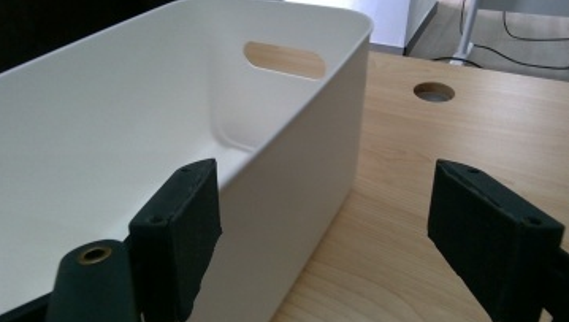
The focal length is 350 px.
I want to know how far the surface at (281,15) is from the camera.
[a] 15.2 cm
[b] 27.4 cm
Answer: b
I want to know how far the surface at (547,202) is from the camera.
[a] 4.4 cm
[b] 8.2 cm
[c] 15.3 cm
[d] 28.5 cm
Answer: d
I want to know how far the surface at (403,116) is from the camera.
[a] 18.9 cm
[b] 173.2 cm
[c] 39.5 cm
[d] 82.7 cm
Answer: c
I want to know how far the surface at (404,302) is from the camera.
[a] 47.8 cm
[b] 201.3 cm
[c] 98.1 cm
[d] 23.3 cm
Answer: d
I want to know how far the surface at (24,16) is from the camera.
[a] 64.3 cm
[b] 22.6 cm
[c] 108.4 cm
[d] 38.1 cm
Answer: c
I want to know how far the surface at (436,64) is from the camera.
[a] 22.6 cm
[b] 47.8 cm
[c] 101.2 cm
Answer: b
